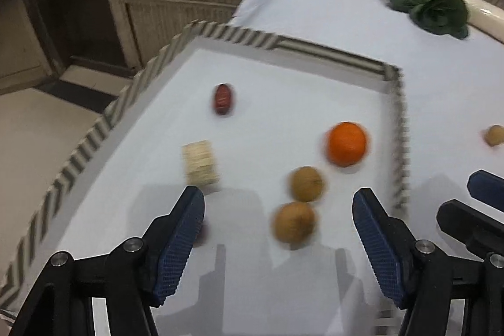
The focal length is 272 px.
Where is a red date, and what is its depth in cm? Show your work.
Location: (223, 99)
Edge pixels: (223, 84), (223, 116)
Size in pixels = 116 - 84 = 32 px
Physical size ≈ 2.9 cm
Depth = focal length · physical size / size in pixels = 272 · 2.9 / 32 = 24.6 cm
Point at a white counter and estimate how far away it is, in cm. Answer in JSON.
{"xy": [457, 104], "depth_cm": 27.7}
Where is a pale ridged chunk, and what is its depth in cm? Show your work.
Location: (200, 160)
Edge pixels: (195, 142), (203, 186)
Size in pixels = √((203 - 195)² + (186 - 142)²) = 45 px
Physical size ≈ 3.1 cm
Depth = focal length · physical size / size in pixels = 272 · 3.1 / 45 = 18.7 cm
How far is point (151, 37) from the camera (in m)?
1.00
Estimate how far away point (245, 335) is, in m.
0.13
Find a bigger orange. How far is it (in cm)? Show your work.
Location: (347, 143)
Edge pixels: (347, 121), (347, 167)
Size in pixels = 167 - 121 = 46 px
Physical size ≈ 3.4 cm
Depth = focal length · physical size / size in pixels = 272 · 3.4 / 46 = 20.1 cm
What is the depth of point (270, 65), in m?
0.28
